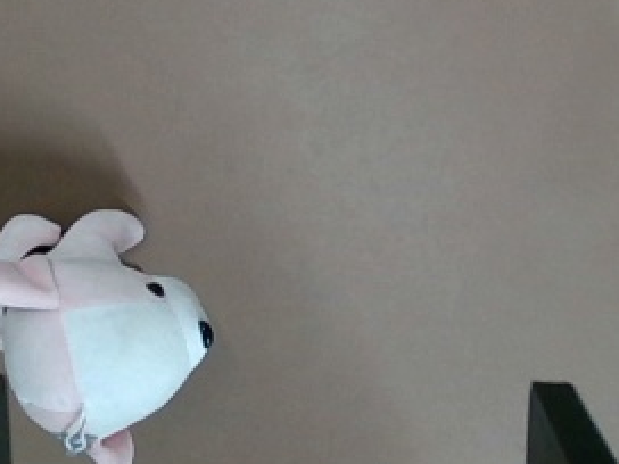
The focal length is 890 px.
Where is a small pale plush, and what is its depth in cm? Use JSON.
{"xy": [98, 337], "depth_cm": 44.7}
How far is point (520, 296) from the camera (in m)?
0.652
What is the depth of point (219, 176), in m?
0.593
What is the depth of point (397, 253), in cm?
62.7
